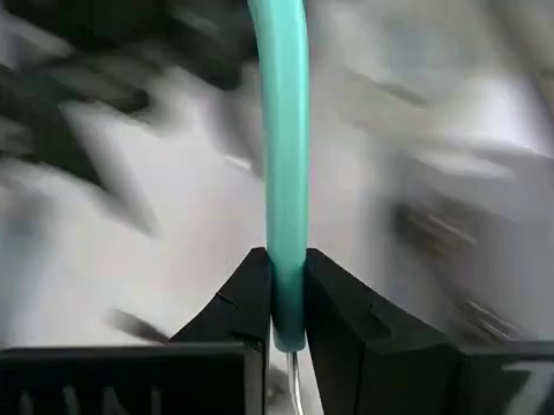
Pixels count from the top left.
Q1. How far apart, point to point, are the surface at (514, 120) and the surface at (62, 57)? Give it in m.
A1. 0.45

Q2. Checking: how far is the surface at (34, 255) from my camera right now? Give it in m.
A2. 0.38

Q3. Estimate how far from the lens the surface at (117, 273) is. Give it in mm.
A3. 368

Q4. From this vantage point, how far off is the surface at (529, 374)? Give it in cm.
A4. 4

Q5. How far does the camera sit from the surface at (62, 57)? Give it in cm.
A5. 16

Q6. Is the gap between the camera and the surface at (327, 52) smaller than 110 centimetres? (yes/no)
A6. Yes

